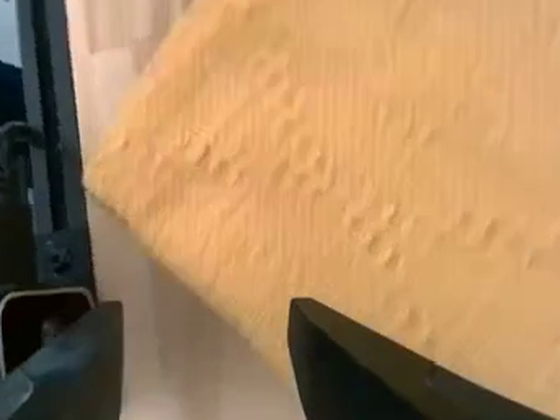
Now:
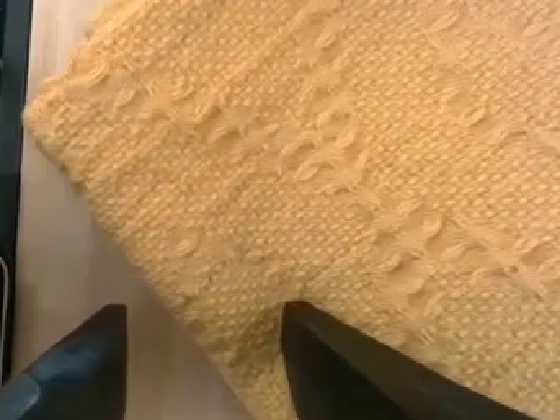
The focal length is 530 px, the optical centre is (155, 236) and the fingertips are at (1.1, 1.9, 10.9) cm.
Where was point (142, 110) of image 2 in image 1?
[155, 158]
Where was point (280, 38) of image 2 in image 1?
[248, 94]
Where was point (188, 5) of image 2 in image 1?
[180, 83]
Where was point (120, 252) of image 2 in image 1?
[168, 268]
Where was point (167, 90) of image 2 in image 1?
[170, 142]
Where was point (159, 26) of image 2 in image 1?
[161, 101]
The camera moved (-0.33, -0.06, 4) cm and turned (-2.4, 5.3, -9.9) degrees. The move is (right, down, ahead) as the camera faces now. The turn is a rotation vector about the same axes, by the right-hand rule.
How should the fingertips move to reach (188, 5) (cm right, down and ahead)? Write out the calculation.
In image 1: (180, 83)
Lens distortion: small
With the camera's turn undone = (180, 83) rotated by (2.4, -5.3, 9.9) degrees = (159, 62)
Shift in y = 62 − 5 = 57 px
Pixels from centre = 62 − 236 = -174 px
Depth = (focal length × move down − pixels from centre × move ahead) ÷ shift = (530 × (-0.06) − (-174) × 4) ÷ 57 = (-31.8 − (-696)) ÷ 57 = 664.2 ÷ 57 = 11.7 cm
Right of the camera = (x − centre x) × depth ÷ focal length = (188 − 155) × 11.7 ÷ 530 = 0.7 cm
Down from the camera = (y − centre y) × depth ÷ focal length = (5 − 236) × 11.7 ÷ 530 = -5.1 cm
Offset = (right, down, depth) − fingertips = (0.7, -5.1, 11.7) − (1.1, 1.9, 10.9) = (-0.4, -7.0, 0.8) cm
Between the fingers? no
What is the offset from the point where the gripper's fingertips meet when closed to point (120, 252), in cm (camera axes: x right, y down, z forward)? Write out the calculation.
In image 1: (168, 268)
Lens distortion: small
With the camera's turn undone = (168, 268) rotated by (2.4, -5.3, 9.9) degrees = (115, 243)
Shift in y = 243 − 252 = -9 px, too small to triangulate
Depth ≈ 11.6 cm
Right of the camera = (x − centre x) × depth ÷ focal length = (120 − 155) × 11.6 ÷ 530 = -0.8 cm
Down from the camera = (y − centre y) × depth ÷ focal length = (252 − 236) × 11.6 ÷ 530 = 0.4 cm
Offset = (right, down, depth) − fingertips = (-0.8, 0.4, 11.6) − (1.1, 1.9, 10.9) = (-1.9, -1.5, 0.7) cm
Between the fingers? maybe
